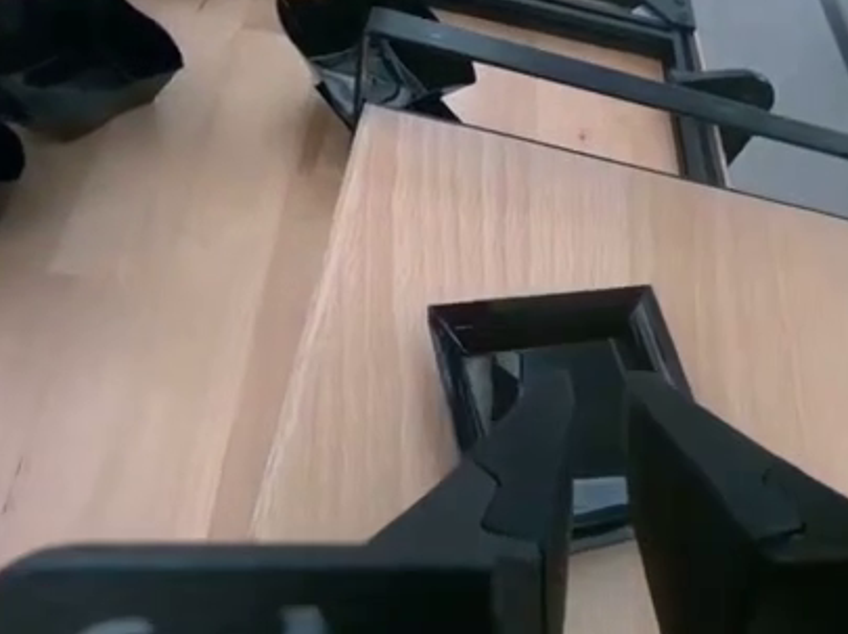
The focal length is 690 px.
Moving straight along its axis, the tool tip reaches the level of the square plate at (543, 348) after eight centimetres.
